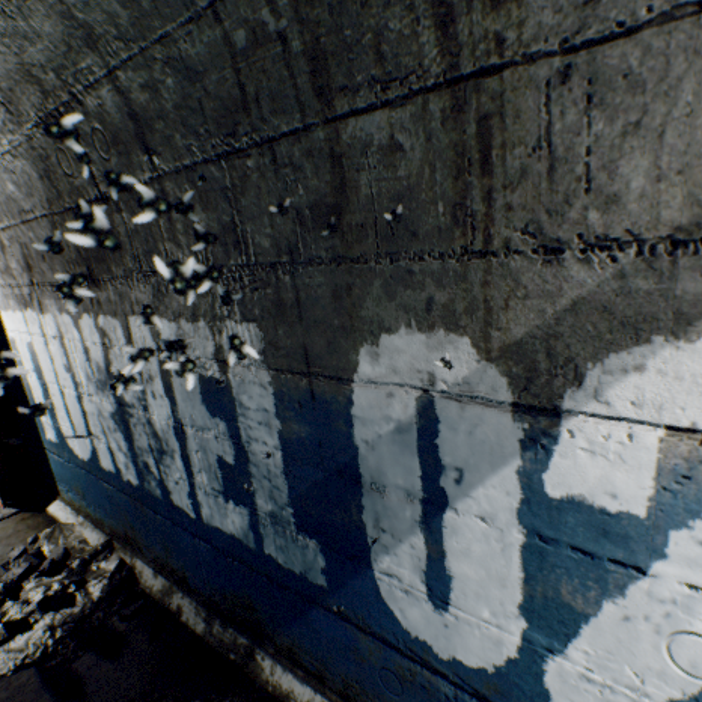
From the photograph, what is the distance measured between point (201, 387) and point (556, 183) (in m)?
1.59

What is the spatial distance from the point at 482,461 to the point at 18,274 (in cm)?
333

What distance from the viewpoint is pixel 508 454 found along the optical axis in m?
1.11

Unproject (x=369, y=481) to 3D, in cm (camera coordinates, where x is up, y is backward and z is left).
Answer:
(-41, -147, -6)

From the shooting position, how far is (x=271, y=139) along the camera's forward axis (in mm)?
1391

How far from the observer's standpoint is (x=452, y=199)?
1073 mm

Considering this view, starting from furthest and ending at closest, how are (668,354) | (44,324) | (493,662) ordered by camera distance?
1. (44,324)
2. (493,662)
3. (668,354)

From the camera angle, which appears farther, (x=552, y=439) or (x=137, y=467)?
(x=137, y=467)

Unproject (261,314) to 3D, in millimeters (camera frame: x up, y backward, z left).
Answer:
(114, -1642, 293)

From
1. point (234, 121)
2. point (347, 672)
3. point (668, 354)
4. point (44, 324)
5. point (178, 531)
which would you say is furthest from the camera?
point (44, 324)

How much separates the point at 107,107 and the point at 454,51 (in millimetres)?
1383

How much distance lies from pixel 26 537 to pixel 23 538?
0.07 feet

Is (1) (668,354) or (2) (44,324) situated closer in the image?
(1) (668,354)

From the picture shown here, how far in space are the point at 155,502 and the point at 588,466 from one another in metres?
2.46

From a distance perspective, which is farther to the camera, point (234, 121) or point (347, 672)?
point (347, 672)

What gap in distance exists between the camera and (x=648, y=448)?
2.94ft

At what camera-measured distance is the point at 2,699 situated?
2.34 m

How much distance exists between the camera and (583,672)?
1093 millimetres

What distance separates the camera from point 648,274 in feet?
2.76

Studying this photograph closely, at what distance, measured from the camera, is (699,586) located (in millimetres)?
877

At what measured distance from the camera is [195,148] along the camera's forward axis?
1626 mm

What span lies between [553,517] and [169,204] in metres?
1.00

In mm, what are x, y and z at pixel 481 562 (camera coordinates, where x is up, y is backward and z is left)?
(-576, -1238, -354)
